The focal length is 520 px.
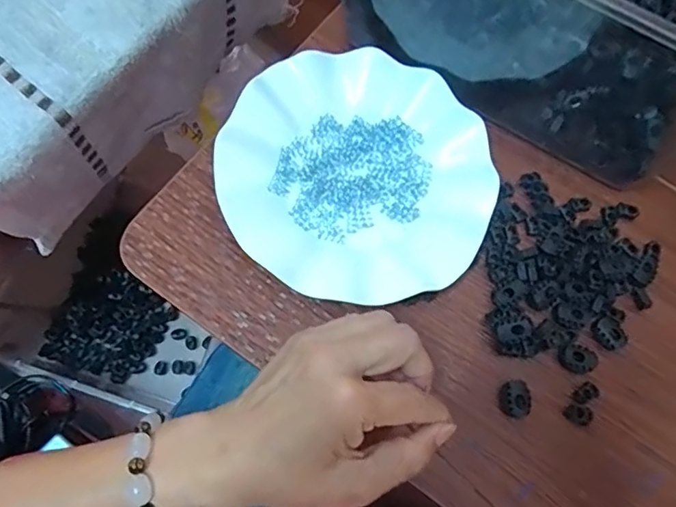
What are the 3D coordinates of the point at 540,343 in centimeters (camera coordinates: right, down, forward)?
(13.3, 5.9, 33.9)

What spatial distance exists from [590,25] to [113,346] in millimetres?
737

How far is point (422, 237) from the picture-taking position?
350 mm

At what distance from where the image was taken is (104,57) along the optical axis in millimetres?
413

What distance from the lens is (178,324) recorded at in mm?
819

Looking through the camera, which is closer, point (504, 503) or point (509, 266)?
point (504, 503)

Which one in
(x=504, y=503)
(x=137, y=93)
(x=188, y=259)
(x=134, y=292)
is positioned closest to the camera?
(x=504, y=503)

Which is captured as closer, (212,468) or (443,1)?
(212,468)

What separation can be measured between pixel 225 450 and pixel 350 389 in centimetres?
6.8

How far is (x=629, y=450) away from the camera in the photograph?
318mm

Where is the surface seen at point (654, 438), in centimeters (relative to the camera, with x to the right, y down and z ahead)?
(19.9, 11.6, 32.6)

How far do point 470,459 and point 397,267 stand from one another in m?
0.126

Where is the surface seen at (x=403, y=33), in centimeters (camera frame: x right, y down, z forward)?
(4.6, -15.4, 36.2)

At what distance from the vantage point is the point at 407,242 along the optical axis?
350 millimetres

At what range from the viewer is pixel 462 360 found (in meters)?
0.339

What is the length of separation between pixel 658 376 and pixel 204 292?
0.306 metres

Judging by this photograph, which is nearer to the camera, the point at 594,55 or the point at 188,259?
the point at 188,259

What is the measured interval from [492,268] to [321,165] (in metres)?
0.138

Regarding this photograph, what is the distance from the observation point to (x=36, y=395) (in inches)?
25.44

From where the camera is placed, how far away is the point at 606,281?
346 mm

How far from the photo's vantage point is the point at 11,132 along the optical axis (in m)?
0.382

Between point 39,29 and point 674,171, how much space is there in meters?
0.502

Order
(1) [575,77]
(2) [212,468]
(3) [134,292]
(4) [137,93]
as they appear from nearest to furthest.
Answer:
(2) [212,468], (1) [575,77], (4) [137,93], (3) [134,292]
